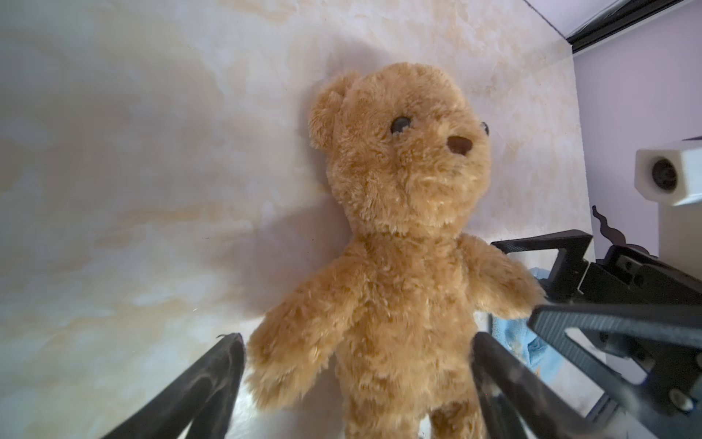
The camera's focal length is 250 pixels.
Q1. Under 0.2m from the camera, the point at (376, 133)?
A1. Yes

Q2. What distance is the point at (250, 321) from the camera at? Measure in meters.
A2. 0.163m

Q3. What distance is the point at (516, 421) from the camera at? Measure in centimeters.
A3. 7.2cm

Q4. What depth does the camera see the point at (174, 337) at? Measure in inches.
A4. 5.6in

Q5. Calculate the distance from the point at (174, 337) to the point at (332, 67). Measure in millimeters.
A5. 216mm

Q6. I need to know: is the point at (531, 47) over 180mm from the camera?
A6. Yes

